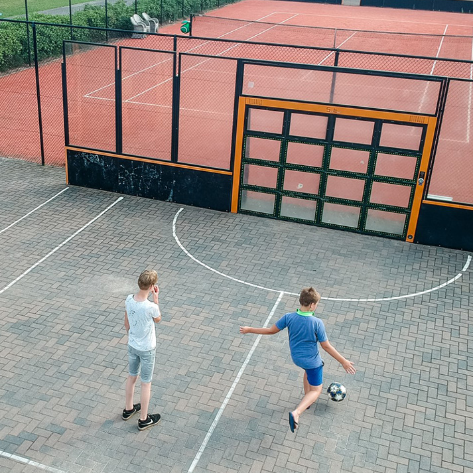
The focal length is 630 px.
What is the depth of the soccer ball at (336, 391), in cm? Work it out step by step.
Edges: (326, 392), (346, 392)
Actual size ≈ 25.4 cm
Size in the image = 346 - 326 = 20 px
Distance = focal length * actual size / size in the image = 630 * 25.4 / 20 = 800.1 cm
